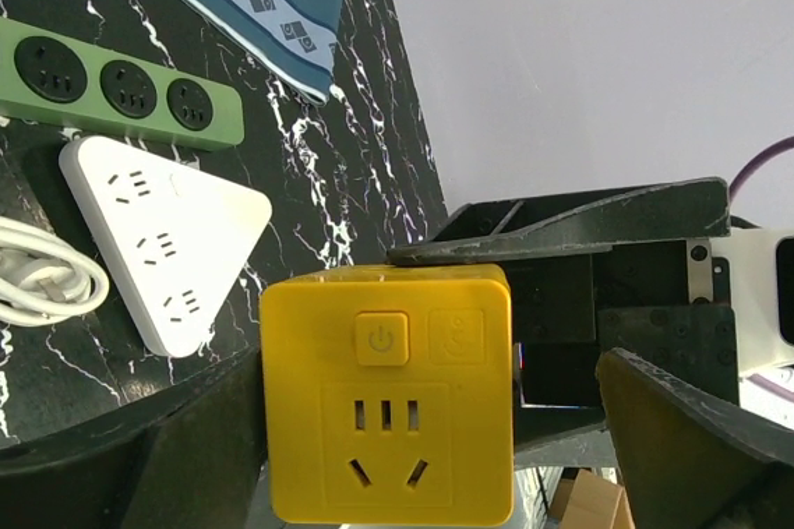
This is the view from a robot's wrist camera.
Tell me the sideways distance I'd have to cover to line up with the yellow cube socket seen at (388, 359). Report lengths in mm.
12 mm to the left
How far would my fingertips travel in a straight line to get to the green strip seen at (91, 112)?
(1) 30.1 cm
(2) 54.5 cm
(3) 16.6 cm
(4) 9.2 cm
1
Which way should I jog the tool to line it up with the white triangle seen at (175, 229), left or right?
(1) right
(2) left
2
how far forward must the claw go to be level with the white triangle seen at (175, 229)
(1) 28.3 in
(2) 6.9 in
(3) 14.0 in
2
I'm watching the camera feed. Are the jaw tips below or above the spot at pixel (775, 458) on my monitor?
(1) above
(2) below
1
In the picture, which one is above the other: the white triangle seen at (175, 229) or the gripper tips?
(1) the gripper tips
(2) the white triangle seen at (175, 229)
2
